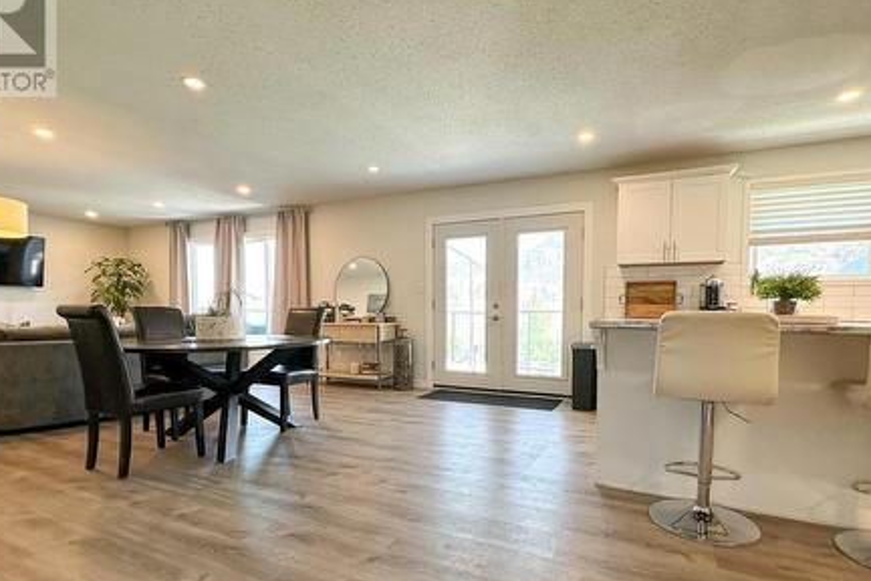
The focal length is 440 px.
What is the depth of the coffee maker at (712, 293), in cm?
365.4
